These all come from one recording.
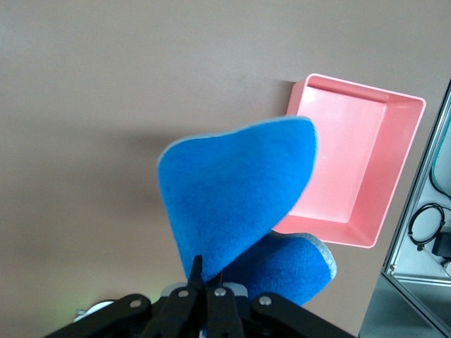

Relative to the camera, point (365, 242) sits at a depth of 600 millimeters.
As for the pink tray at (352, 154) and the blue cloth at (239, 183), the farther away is the pink tray.
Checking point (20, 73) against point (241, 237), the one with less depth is point (241, 237).
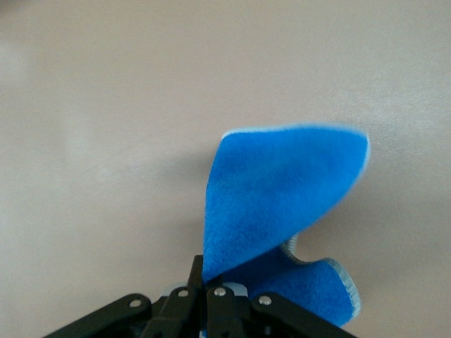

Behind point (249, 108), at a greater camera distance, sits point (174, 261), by 46 millimeters.
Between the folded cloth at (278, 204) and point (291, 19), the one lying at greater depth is point (291, 19).
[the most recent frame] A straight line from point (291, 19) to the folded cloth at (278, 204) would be 185 millimeters long.
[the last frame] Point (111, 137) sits 324 millimeters from the camera.
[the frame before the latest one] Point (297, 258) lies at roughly 162 millimeters from the camera.
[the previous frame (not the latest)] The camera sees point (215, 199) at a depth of 157 millimeters.
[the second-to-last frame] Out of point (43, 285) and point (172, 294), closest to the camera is point (172, 294).
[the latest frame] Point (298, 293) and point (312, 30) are 219 millimeters apart.
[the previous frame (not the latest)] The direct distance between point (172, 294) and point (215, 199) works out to 57 millimeters.
